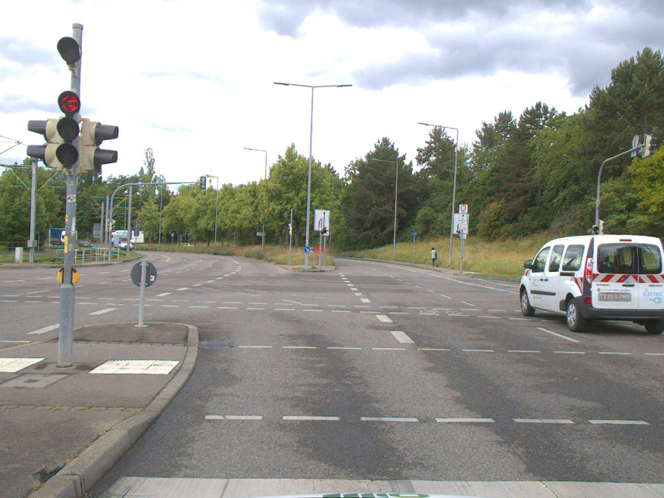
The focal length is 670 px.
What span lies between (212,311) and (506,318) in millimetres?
6625

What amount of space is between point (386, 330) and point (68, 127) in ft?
21.9

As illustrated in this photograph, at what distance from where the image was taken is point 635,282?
38.4 ft

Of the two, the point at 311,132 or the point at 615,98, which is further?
the point at 615,98

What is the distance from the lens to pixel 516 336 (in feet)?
39.0

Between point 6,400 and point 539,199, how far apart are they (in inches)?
2713

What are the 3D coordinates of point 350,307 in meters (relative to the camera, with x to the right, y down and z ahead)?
(0.48, 1.42, 17.11)

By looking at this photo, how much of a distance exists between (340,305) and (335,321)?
4.00 m

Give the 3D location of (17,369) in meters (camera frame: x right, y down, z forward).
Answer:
(-3.63, 1.32, 7.80)

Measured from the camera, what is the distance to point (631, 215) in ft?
160

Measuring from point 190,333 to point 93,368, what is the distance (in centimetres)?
277

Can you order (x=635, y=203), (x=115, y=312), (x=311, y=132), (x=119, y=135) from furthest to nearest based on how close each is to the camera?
(x=635, y=203)
(x=311, y=132)
(x=115, y=312)
(x=119, y=135)

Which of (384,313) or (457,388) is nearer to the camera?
(457,388)

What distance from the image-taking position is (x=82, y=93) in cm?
801

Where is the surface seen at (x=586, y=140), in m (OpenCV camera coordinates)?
(22.01, -8.96, 57.67)

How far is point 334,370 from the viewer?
833cm

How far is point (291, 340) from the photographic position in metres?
10.9

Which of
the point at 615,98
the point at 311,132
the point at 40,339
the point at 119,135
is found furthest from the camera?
the point at 615,98

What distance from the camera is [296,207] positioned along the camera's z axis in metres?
60.8

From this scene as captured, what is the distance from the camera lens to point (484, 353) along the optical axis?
32.0ft

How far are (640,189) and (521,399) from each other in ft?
157

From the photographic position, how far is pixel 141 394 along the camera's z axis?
22.1ft

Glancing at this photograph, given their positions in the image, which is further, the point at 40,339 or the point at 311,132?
the point at 311,132
